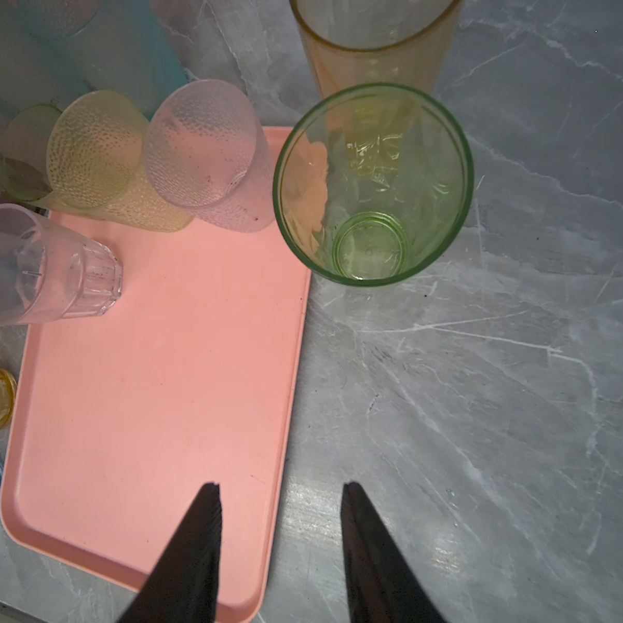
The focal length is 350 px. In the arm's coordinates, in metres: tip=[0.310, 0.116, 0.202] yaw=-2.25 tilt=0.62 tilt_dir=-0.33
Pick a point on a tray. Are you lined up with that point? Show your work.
Tray: pixel (158, 388)
Spot straight below the gripper: (346, 400)
Error right in the picture ≈ -0.167 m
Error up in the picture ≈ 0.004 m
Picture right, in the arm's axes = (cos(yaw), sin(yaw)) = (cos(-2.25), sin(-2.25)) = (-0.628, -0.778)
Picture up, in the arm's axes = (-sin(yaw), cos(yaw)) = (0.778, -0.628)
Move = error right · picture right + error up · picture up = -0.167 · (-0.628, -0.778) + 0.004 · (0.778, -0.628) = (0.108, 0.127) m
Goal = tip + move = (0.310, 0.116) + (0.108, 0.127) = (0.418, 0.243) m
Length of the move = √(0.108² + 0.127²) = 0.167 m
Lined up (within 0.02 m)? 0.167 ≥ 0.02, so no
